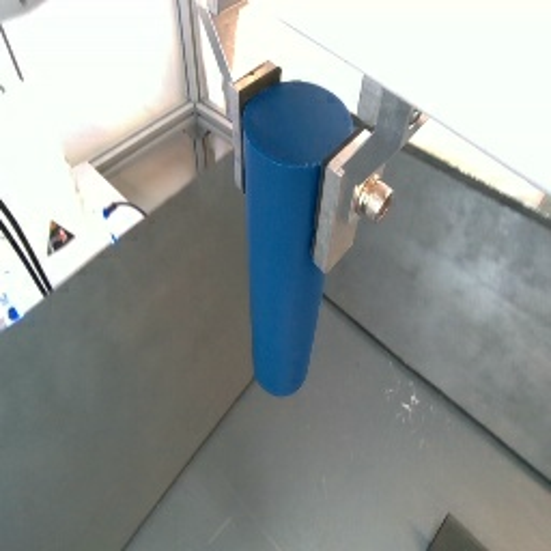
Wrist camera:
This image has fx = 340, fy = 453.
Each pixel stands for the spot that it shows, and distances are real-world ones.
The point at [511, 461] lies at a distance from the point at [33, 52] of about 35.3 inches.
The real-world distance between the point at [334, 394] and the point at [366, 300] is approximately 4.7 inches.
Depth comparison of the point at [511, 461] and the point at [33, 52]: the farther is the point at [33, 52].
